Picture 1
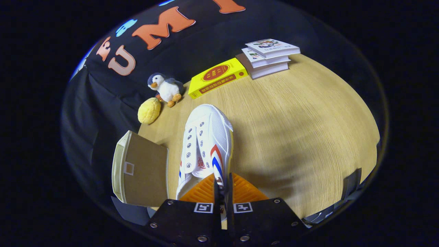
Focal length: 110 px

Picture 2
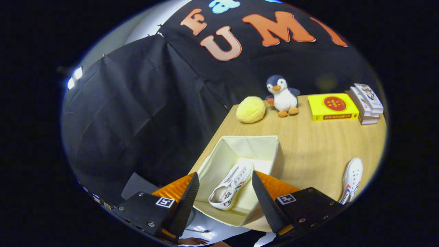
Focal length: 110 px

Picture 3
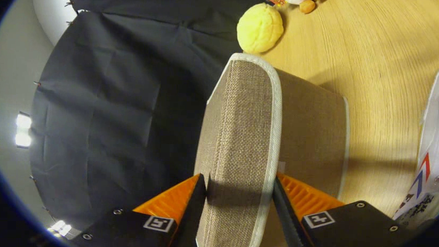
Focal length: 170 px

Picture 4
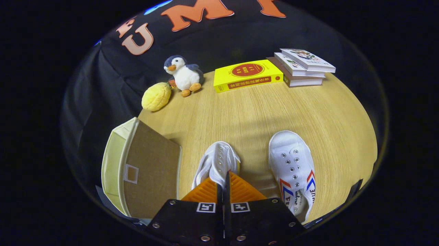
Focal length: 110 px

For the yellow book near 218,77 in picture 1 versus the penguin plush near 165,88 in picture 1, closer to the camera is the yellow book.
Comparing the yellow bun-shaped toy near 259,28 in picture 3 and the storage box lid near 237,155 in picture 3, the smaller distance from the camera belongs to the storage box lid.
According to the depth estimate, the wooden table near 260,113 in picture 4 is 299 millimetres from the camera.
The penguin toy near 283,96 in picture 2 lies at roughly 462 millimetres from the camera.
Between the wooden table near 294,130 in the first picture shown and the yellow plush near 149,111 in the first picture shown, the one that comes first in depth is the wooden table.
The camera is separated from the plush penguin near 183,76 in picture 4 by 413 millimetres.
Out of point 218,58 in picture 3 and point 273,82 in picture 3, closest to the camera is point 273,82 in picture 3.
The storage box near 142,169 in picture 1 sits 241 millimetres from the camera.
